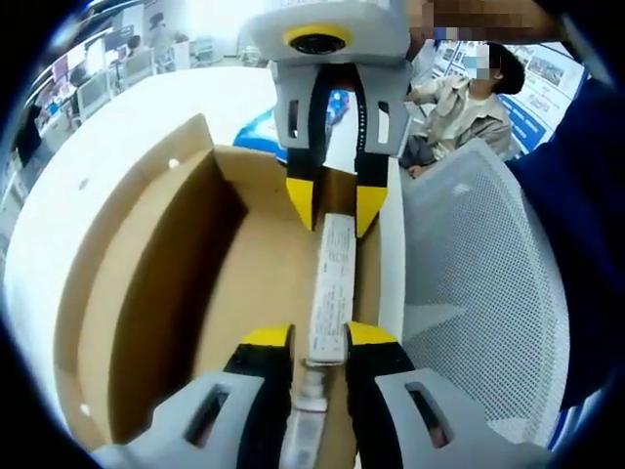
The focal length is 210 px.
What's the straight distance from pixel (191,230) over to pixel (401,100)? Answer in mm. No need to be exact. 186
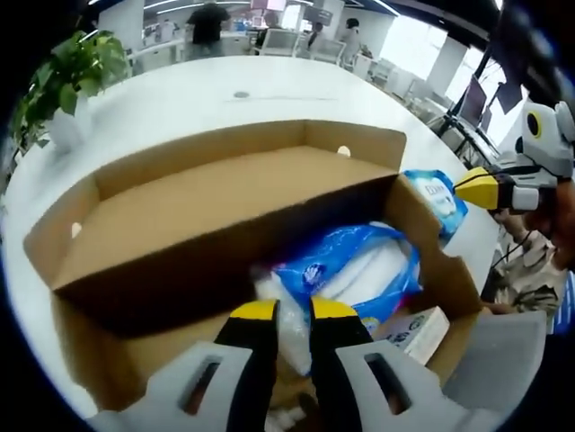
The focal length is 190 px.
What's the straight distance from pixel (431,113) over to pixel (287,254)? Answer in mm. No need to be exact. 2556
